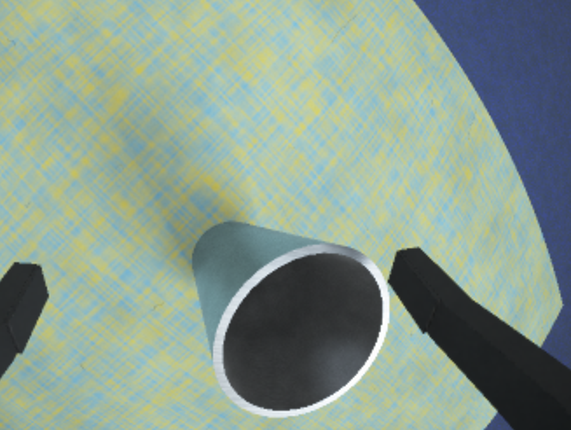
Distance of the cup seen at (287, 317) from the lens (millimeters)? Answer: 186 millimeters
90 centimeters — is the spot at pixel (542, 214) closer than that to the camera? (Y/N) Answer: N
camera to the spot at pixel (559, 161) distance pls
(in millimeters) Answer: 1520 millimeters
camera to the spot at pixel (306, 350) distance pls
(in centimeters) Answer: 16.1 centimeters
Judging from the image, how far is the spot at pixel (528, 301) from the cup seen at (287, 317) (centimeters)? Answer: 35.5 centimeters
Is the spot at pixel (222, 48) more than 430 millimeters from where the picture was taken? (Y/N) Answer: N
